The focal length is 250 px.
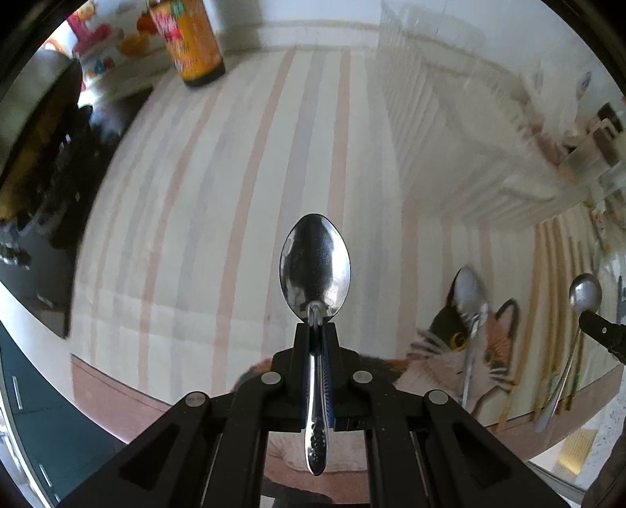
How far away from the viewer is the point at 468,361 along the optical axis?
16.2cm

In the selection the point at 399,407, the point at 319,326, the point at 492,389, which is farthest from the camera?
the point at 492,389

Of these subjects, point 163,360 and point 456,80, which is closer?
point 163,360

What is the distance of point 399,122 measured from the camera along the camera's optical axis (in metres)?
0.221

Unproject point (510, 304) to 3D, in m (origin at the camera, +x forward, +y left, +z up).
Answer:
(0.173, -0.189, -0.046)

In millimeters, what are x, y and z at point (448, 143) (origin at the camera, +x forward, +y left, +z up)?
(214, -145, 120)

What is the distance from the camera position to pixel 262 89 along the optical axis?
0.786ft

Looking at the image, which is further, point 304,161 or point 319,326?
point 304,161

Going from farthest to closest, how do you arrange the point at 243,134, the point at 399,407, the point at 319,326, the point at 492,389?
1. the point at 243,134
2. the point at 492,389
3. the point at 319,326
4. the point at 399,407

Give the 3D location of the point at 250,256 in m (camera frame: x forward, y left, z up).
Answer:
(0.193, 0.050, -0.002)

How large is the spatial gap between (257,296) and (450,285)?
159mm

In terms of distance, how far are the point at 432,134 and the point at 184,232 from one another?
26.6 cm

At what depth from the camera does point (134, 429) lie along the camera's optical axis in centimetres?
15.1

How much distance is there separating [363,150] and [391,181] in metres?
0.040

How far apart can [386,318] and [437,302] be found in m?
0.045

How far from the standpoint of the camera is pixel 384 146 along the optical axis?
21.4 cm

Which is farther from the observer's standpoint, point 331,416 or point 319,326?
point 319,326

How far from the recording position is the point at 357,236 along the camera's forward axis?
0.194 m

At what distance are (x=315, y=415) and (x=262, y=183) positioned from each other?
184mm

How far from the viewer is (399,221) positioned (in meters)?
0.195

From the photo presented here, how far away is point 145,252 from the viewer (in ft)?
0.647

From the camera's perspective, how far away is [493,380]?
15.7 cm

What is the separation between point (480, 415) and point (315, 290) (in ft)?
0.663
